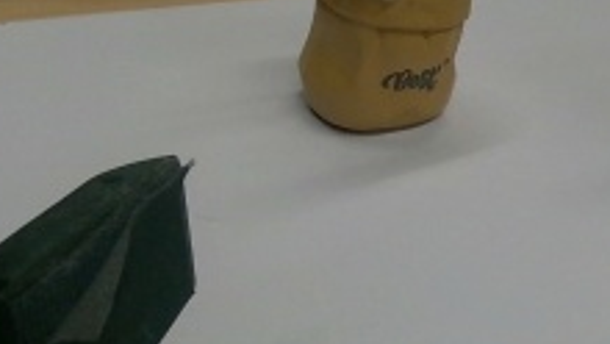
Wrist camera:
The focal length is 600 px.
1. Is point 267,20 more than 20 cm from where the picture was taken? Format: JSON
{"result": true}
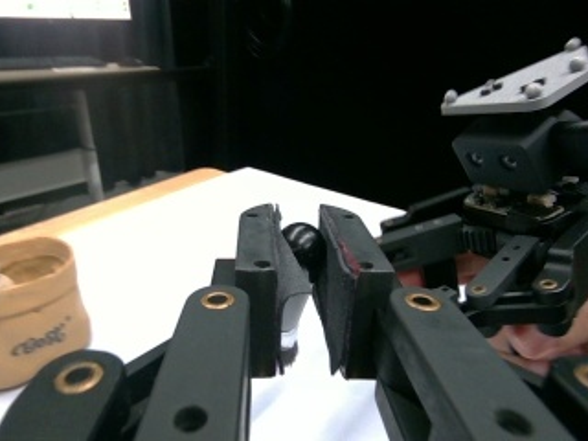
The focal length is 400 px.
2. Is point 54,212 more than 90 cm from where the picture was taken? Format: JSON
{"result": true}
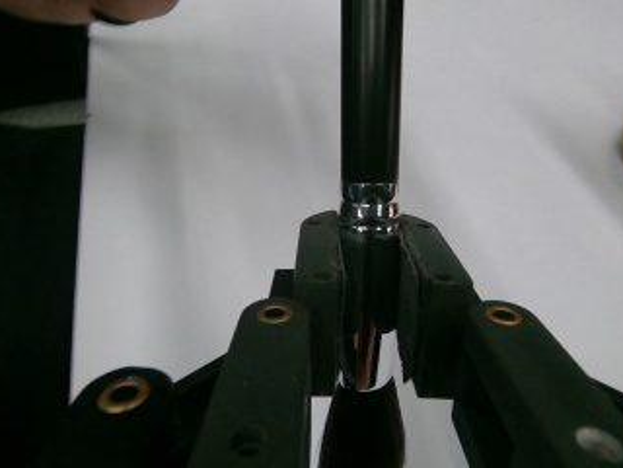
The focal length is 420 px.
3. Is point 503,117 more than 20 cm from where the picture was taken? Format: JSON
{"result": true}
